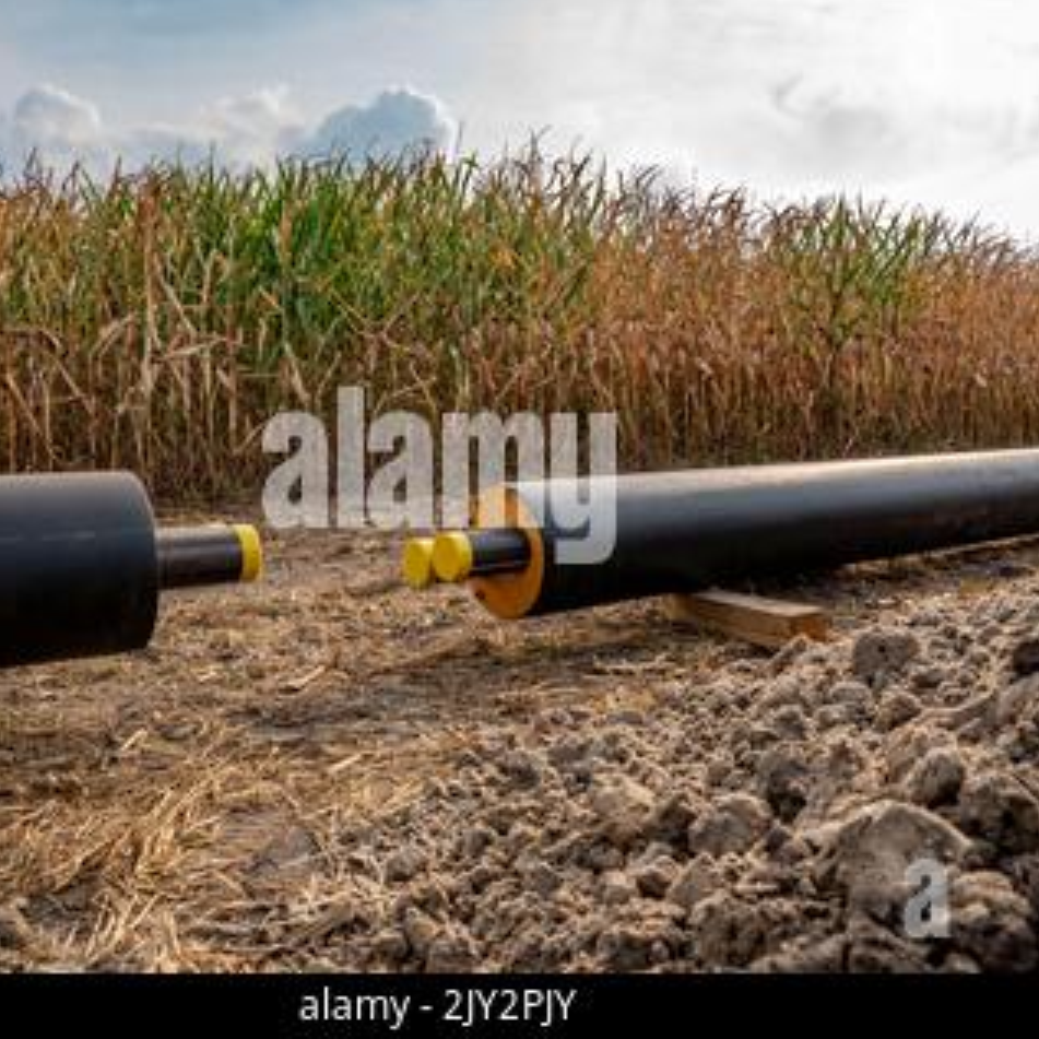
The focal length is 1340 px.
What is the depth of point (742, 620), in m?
3.154
